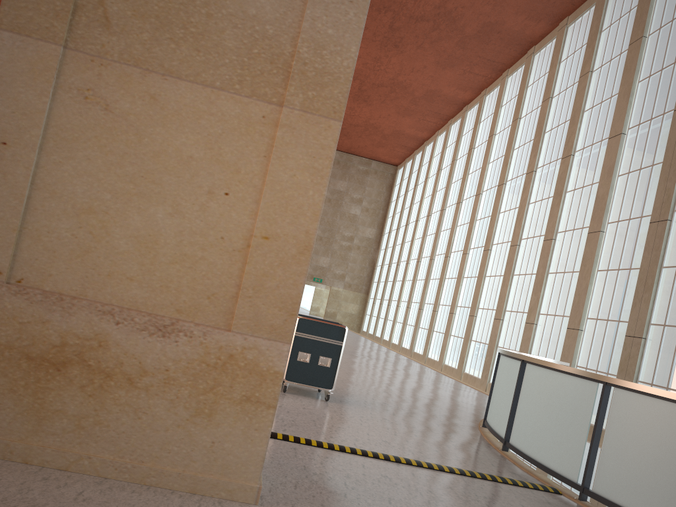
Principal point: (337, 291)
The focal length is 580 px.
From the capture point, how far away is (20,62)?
4.93 m

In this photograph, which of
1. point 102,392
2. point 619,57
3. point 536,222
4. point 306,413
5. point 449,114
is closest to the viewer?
point 102,392

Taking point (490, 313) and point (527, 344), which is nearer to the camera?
point (527, 344)

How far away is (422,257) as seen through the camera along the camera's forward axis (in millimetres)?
43067

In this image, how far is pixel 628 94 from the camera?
2045cm

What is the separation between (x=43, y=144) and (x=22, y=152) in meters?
0.18

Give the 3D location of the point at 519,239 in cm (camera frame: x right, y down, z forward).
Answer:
(834, -238, 2677)

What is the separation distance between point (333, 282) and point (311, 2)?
5442cm

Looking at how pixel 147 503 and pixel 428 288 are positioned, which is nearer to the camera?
pixel 147 503

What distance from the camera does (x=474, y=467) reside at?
28.4 feet

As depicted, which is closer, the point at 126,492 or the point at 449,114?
the point at 126,492

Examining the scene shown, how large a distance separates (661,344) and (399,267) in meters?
33.8

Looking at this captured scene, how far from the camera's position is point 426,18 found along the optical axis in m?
30.1

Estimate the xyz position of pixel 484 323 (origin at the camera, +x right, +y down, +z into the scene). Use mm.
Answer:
(7214, 1572, 28690)

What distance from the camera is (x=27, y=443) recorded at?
495cm

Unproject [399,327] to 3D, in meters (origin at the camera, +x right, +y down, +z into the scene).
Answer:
(4.76, 2.72, 45.01)

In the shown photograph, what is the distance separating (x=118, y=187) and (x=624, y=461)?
685 cm

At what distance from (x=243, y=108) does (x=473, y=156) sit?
33498mm

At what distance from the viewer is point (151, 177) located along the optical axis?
16.8 ft

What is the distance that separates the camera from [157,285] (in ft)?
16.8

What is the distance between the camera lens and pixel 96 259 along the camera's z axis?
16.6 feet

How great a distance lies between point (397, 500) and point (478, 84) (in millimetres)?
34836

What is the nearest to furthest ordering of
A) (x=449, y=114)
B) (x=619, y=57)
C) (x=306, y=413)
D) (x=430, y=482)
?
(x=430, y=482) → (x=306, y=413) → (x=619, y=57) → (x=449, y=114)
